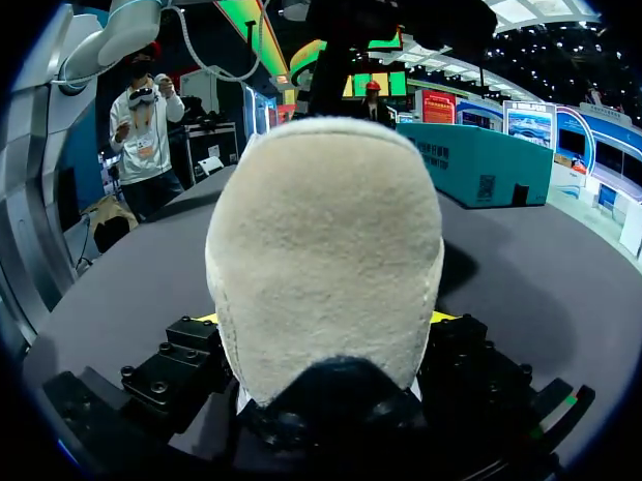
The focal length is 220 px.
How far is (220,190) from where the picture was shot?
1.565 feet

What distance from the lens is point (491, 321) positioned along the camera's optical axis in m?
0.12

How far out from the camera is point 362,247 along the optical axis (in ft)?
0.17

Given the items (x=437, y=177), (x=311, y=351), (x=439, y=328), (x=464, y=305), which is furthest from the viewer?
(x=437, y=177)

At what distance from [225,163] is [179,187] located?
123.6 centimetres

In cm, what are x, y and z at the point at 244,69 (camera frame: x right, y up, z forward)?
(-198.5, 429.2, 407.7)

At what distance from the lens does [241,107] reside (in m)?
4.48

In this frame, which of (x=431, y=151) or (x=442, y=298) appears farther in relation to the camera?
(x=431, y=151)

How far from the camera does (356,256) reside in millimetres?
53

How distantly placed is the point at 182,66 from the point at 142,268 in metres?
5.82

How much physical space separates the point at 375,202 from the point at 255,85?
6.87m

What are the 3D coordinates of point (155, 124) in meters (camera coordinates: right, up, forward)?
(-0.931, 0.626, 0.835)

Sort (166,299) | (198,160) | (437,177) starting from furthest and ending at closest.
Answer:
(198,160) > (437,177) > (166,299)

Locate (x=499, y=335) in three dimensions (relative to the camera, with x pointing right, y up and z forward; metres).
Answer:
(0.126, -0.071, 0.107)

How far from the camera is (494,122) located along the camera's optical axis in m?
3.83

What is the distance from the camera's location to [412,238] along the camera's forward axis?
0.177 feet

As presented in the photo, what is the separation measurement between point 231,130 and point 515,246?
2746 mm

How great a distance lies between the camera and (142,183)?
0.89 m

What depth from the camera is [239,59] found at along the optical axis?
3.81 m

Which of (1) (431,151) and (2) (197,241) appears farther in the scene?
(1) (431,151)

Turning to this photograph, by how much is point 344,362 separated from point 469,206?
1.202 ft

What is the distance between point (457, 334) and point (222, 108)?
5613 mm

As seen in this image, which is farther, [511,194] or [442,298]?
[511,194]
